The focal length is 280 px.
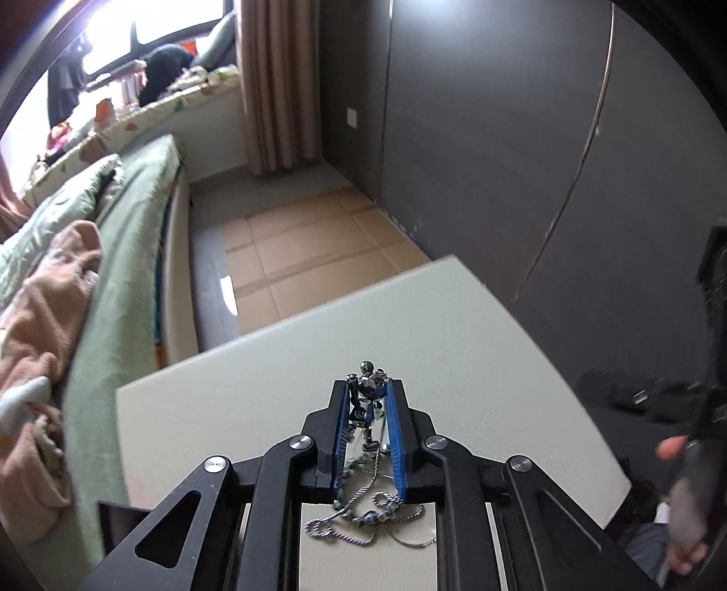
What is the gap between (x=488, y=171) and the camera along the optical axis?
1.934 ft

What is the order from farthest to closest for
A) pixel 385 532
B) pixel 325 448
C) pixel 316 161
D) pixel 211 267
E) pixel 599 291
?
pixel 316 161 > pixel 211 267 > pixel 599 291 > pixel 385 532 > pixel 325 448

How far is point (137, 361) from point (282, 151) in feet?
4.489

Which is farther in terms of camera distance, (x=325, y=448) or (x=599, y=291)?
(x=599, y=291)

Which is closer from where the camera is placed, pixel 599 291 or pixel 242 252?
pixel 599 291

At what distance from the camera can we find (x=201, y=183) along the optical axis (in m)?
1.272

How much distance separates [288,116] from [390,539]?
1590 mm

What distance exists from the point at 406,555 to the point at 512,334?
0.232m

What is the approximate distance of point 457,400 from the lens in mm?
228

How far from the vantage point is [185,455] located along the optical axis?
185 millimetres

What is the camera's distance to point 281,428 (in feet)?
0.692

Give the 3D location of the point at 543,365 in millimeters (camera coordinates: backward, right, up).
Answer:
(-243, 182, -51)

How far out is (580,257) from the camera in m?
0.451

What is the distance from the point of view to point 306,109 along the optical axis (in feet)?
3.835

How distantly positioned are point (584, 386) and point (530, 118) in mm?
593

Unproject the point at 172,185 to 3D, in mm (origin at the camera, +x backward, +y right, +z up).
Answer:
(-799, -742, 499)

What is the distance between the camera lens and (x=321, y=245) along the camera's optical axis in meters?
1.022

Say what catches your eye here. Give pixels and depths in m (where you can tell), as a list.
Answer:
- green quilt (123, 254)
- small silver figure pendant (370, 381): 0.128 m
